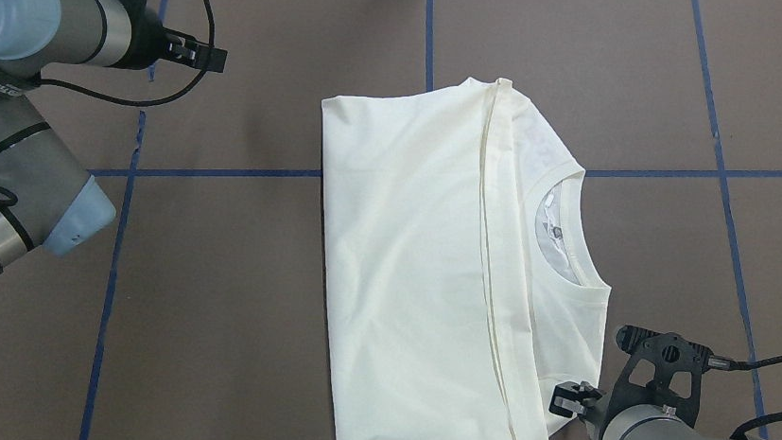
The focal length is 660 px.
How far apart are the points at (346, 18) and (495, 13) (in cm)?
22.3
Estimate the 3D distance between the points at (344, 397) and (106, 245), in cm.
37.8
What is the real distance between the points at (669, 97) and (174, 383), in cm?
76.3
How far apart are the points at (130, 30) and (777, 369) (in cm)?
82.2
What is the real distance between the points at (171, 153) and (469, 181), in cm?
40.7
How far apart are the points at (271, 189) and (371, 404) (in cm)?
32.4
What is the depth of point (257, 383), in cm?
79.6
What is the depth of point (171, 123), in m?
0.928
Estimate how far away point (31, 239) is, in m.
0.614
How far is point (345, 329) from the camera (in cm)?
79.8
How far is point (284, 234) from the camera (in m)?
0.865
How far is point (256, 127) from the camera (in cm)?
92.6
